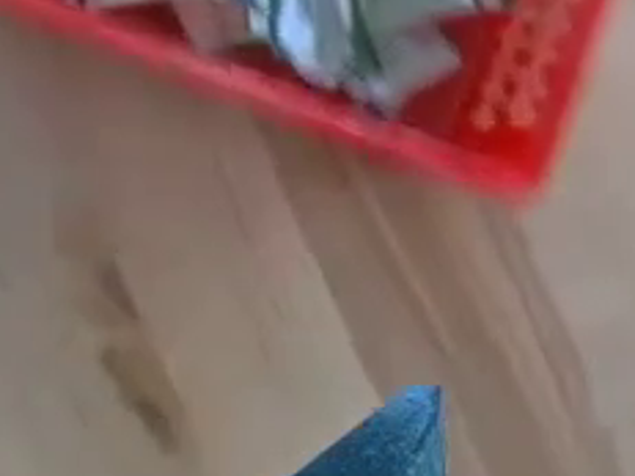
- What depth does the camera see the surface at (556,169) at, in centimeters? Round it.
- 23 centimeters
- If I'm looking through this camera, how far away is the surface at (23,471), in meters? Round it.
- 0.23 meters
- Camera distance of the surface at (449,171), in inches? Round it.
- 7 inches
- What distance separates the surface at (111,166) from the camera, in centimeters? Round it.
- 23 centimeters
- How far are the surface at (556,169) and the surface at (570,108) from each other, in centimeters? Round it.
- 6 centimeters
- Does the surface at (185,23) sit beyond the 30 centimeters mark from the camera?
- no
